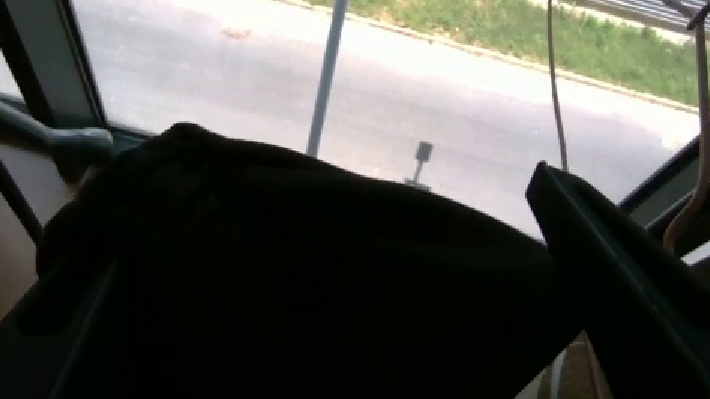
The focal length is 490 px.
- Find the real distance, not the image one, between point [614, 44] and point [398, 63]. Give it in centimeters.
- roughly 48.7 cm
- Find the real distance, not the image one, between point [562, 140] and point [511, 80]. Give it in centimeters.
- roughly 24.5 cm
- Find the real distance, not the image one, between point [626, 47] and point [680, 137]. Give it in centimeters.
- roughly 34.2 cm
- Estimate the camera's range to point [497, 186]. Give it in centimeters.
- roughly 154.4 cm
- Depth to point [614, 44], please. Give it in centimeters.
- roughly 112.9 cm
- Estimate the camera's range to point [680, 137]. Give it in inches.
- roughly 51.4 in
